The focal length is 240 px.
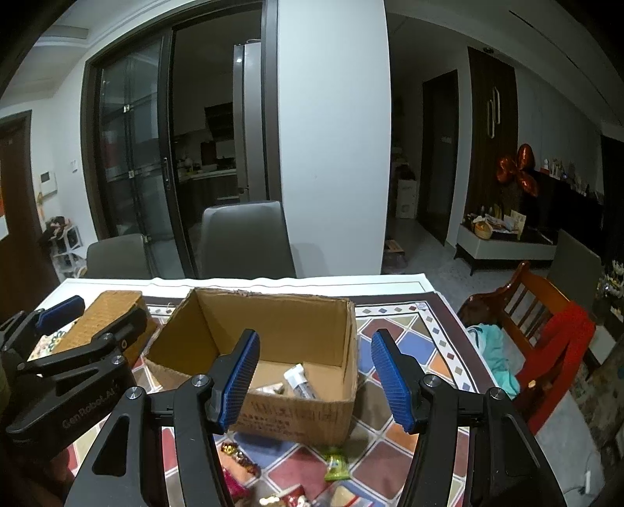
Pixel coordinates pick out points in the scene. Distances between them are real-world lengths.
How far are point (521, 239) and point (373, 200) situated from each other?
1862 millimetres

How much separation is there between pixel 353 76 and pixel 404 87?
9.305ft

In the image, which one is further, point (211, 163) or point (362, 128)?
point (211, 163)

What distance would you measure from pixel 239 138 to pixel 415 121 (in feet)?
9.076

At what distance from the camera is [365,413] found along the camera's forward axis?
30.4 centimetres

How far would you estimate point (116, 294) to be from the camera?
41.1cm

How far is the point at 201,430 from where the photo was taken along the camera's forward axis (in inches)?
2.11

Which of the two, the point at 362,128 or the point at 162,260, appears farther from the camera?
the point at 162,260

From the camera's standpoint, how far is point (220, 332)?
14.37 inches

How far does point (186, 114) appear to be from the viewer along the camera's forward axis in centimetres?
263.4

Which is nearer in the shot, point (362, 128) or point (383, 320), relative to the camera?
point (383, 320)

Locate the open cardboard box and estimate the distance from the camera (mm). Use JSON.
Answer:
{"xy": [273, 332], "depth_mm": 347}

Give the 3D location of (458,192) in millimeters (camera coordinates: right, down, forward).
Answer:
(1519, -812, 2150)

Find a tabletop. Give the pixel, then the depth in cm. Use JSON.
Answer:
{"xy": [394, 286], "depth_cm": 60.2}

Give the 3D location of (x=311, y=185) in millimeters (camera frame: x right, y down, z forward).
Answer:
(-21, -451, 1248)

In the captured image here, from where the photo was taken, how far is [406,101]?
286.9 cm

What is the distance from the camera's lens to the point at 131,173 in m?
1.221

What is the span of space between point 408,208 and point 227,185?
263.7 centimetres

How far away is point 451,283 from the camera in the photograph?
1881mm
